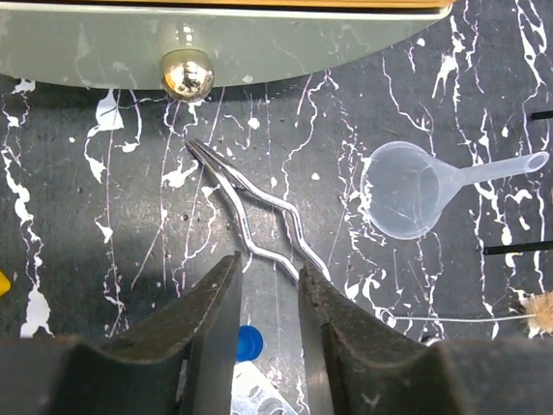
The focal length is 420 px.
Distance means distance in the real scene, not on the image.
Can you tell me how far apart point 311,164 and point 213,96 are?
0.071m

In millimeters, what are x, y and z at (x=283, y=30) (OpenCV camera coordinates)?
(3, -69, 166)

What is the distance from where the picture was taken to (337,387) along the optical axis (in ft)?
0.201

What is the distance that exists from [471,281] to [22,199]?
277mm

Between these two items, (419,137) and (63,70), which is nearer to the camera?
(63,70)

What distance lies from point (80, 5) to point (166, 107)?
99 mm

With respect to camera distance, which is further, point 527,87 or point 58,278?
point 527,87

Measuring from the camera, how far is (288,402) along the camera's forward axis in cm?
23.8

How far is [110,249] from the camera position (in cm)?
21.7

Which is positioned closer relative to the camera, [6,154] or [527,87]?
[6,154]

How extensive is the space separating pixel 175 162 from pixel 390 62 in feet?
0.516

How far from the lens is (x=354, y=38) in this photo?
0.599ft

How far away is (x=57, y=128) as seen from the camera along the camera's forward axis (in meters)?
0.215

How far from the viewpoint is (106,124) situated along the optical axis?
222mm

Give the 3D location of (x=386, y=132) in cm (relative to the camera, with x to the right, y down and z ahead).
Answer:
(7.1, -4.9, 27.4)

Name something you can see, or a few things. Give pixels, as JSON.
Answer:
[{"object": "clear funnel", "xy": [413, 188]}, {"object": "clear well plate", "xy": [268, 412]}, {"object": "blue cap", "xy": [248, 343]}]

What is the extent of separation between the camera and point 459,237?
0.284 metres

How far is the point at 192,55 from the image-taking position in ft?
0.563
